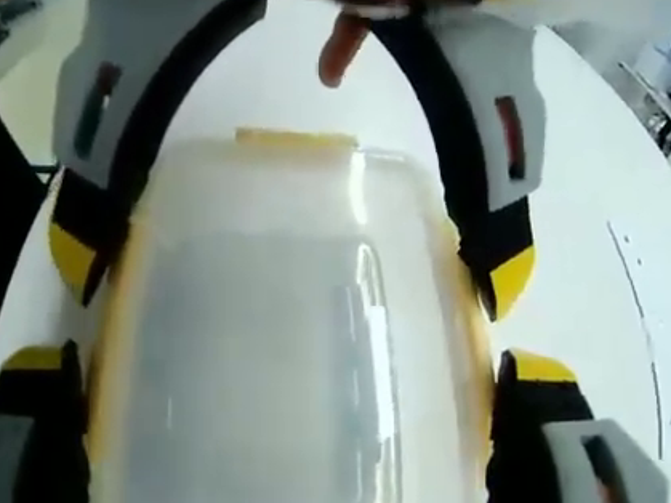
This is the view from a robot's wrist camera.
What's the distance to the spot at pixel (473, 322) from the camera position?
I'd say 0.129 m.
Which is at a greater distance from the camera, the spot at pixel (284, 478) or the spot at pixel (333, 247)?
The more distant is the spot at pixel (333, 247).
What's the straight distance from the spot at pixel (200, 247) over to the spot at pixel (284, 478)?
I get 0.151 m.
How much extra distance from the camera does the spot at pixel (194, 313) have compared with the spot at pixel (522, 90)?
It's 0.109 m deeper.
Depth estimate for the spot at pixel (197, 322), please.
Close to 0.182 m.
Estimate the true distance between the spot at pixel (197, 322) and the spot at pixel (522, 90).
That's roughly 0.190 m.
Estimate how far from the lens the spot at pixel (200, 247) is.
About 0.207 m from the camera.
